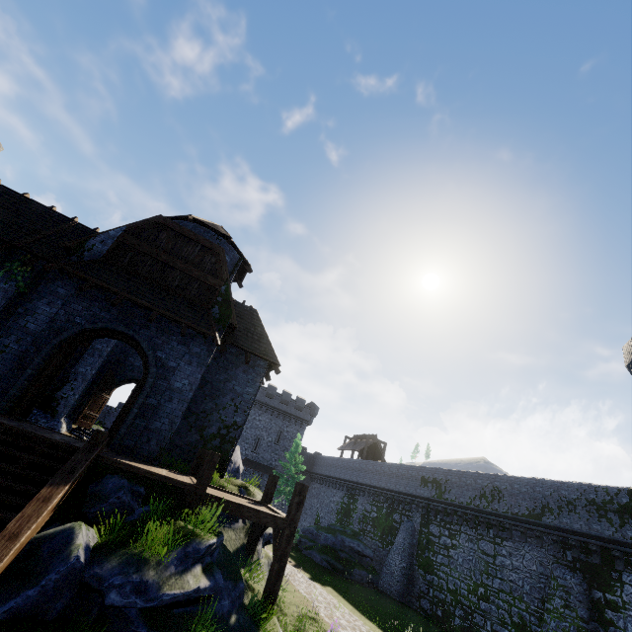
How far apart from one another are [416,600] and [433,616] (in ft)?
6.20

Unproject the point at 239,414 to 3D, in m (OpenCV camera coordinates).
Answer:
(-3.72, 4.78, 15.37)

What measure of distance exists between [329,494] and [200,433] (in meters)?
34.9

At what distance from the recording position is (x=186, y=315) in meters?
12.4

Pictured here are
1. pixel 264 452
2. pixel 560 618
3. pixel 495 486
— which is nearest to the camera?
pixel 560 618

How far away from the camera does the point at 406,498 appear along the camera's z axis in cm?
2995

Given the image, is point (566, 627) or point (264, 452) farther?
point (264, 452)

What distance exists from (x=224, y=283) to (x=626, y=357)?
21.1m

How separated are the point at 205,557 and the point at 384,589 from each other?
2574 cm

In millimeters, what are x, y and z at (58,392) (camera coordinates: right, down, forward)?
(-13775, 4098, 16922)

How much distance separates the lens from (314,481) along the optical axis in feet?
158

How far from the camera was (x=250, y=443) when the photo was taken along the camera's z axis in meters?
45.3

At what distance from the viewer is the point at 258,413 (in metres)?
47.2

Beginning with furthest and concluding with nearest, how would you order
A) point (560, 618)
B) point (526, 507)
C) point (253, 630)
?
point (526, 507) > point (560, 618) > point (253, 630)

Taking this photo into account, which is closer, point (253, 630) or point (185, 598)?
point (185, 598)

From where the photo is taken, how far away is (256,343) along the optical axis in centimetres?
1684

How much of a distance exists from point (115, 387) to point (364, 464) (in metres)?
28.8

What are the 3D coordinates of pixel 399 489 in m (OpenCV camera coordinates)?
(8.22, 17.07, 31.12)

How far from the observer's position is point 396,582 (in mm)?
25641

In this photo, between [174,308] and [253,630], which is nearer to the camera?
[253,630]

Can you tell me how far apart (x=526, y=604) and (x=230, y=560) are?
67.3ft

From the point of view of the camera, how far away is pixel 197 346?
12.7 meters

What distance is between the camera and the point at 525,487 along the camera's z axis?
21.0m
